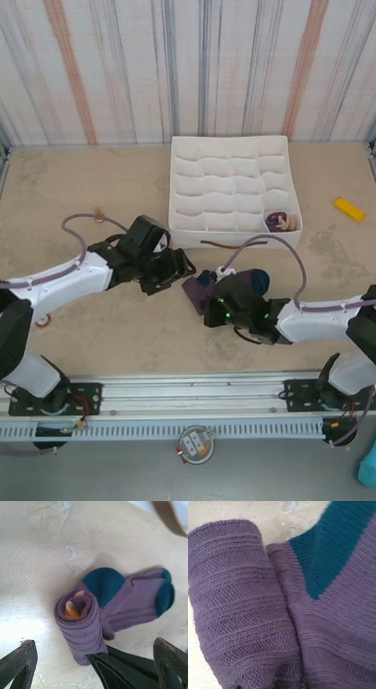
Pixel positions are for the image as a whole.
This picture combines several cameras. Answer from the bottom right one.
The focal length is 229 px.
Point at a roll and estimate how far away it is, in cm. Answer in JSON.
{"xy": [238, 614], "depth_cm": 8.6}
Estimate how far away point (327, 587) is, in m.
0.10
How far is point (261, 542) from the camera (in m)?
0.10
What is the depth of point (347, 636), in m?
0.09
